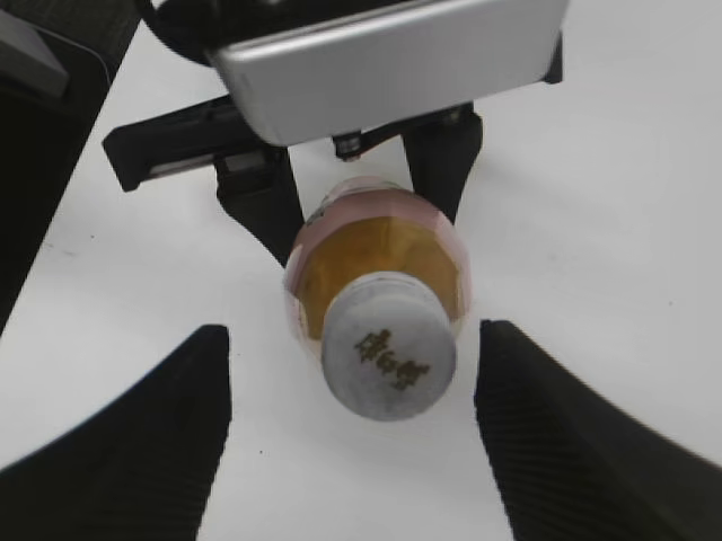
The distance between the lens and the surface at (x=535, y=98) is 37.0 cm.
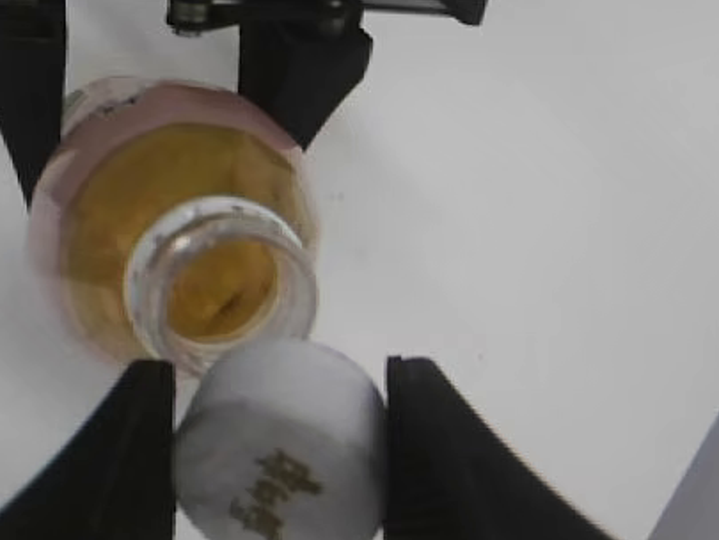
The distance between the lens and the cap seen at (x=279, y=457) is 11.1 cm.
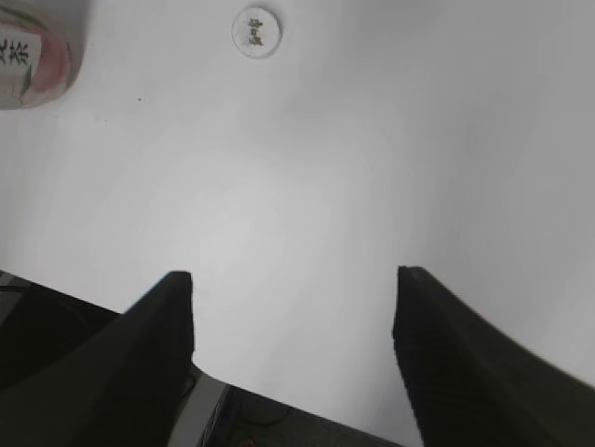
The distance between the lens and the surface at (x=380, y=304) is 33.0 cm.
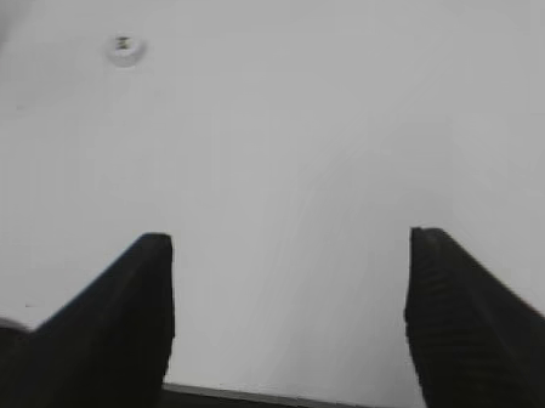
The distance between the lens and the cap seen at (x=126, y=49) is 47.9 cm.
